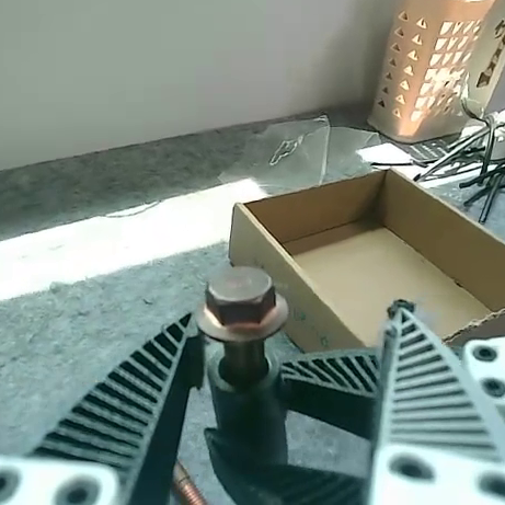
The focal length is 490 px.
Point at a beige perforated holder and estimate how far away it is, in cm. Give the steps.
Pixel: (436, 27)
Endpoints: (387, 46), (467, 67)
Apparent size = √((467 − 387)² + (67 − 46)²) = 83 px
Actual size ≈ 8.8 cm
Depth = focal length × actual size ÷ apparent size = 490 × 8.8 ÷ 83 = 52.0 cm
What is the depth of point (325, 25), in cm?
55.5
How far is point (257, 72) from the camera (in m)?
0.544
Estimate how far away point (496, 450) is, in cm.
7.1
